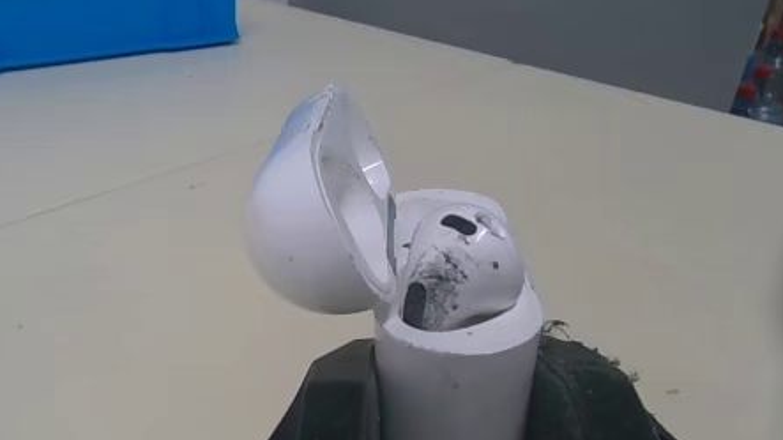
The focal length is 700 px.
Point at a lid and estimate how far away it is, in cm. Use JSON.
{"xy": [320, 207], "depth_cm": 7.0}
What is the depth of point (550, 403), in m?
0.077
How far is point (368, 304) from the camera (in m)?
0.076
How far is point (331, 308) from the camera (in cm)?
7.7
